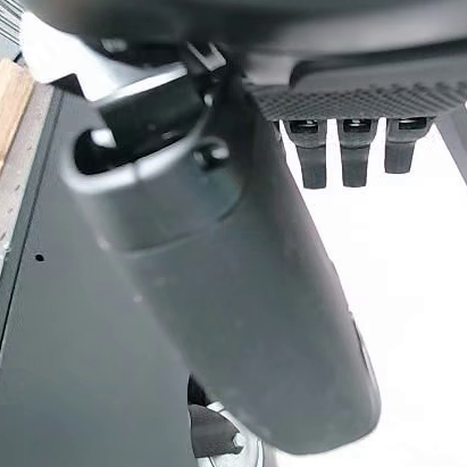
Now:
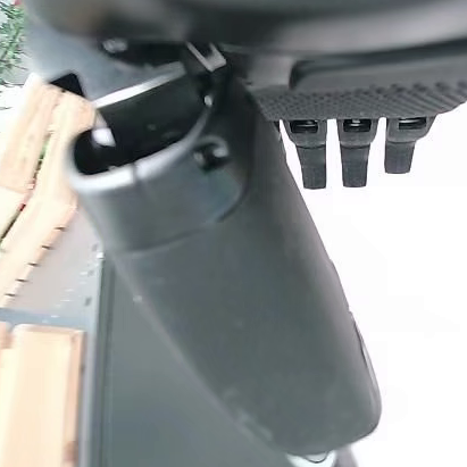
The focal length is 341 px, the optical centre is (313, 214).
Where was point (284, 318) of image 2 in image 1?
on the gripper
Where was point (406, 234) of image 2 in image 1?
[357, 246]
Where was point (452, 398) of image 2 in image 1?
[387, 421]
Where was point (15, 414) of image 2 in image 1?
out of view
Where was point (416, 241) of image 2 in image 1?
[366, 253]
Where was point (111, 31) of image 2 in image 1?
on the gripper
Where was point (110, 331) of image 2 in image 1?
[5, 334]
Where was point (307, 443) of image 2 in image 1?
on the gripper
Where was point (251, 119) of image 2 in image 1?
on the gripper
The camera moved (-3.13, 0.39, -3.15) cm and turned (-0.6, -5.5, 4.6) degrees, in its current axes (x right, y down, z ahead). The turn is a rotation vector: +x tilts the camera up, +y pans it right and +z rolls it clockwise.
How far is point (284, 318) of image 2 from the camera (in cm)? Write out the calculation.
Same point in image 1: it moves with the camera, so can't triangulate
Estimated depth: about 6.3 cm
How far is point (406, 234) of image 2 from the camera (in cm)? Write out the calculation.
Same point in image 1: (357, 246)
Lens distortion: small
With the camera's turn undone = (357, 246) rotated by (0.6, 5.5, -4.6) degrees = (393, 238)
Parallax in x = 393 - 406 = -13 px
Pixels from centre = 393 - 313 = 80 px
Depth = (focal length * move right - pixels from centre * move ahead) / parallax = (341 * (-3.13) - 80 * (-3.15)) / (-13) = (-1067.33 - (-252)) / (-13) = -815.33 / (-13) = 62.7 cm
